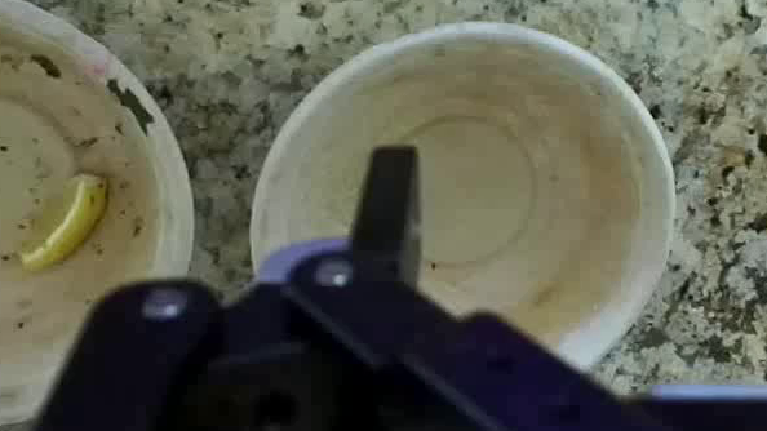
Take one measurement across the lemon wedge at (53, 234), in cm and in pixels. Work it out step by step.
True size ~ 5.6 cm
Edge pixels: (24, 266), (104, 179)
Size in the image = sqrt((104 - 24)**2 + (266 - 179)**2) = 118 px
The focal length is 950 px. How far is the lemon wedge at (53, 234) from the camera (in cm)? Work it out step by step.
Depth = focal length * true size / size in the image = 950 * 5.6 / 118 = 45.1 cm
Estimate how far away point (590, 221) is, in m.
0.522
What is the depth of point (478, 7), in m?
0.493
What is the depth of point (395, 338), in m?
0.098
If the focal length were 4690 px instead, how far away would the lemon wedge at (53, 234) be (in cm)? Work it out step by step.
Depth = focal length * true size / size in the image = 4690 * 5.6 / 118 = 222.6 cm
